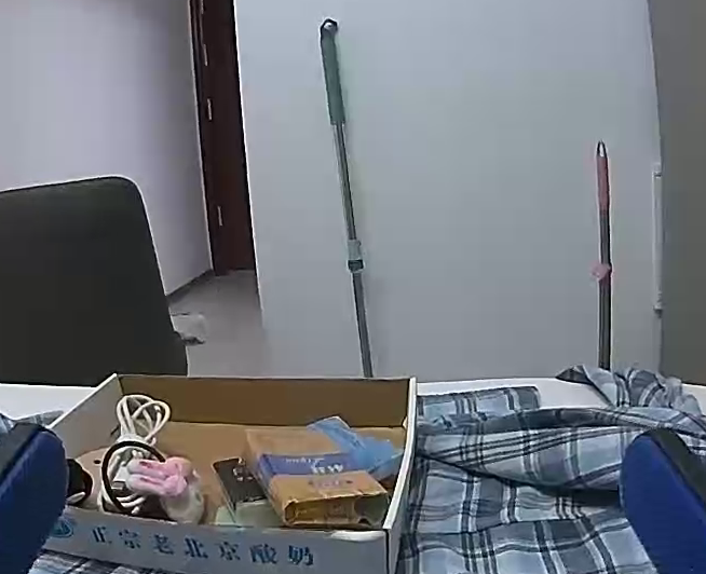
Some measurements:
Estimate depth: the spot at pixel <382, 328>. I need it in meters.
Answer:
approximately 1.58 meters
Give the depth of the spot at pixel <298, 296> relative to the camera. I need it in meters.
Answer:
approximately 1.60 meters
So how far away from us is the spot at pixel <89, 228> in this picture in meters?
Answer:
approximately 1.15 meters
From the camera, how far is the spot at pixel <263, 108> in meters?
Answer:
approximately 1.51 meters
